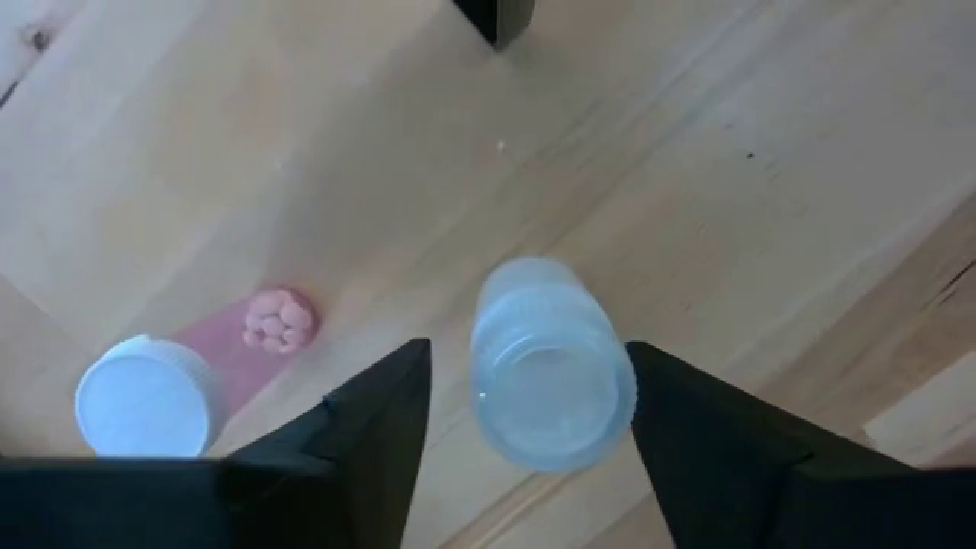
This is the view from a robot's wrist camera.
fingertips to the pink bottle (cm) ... 7.4
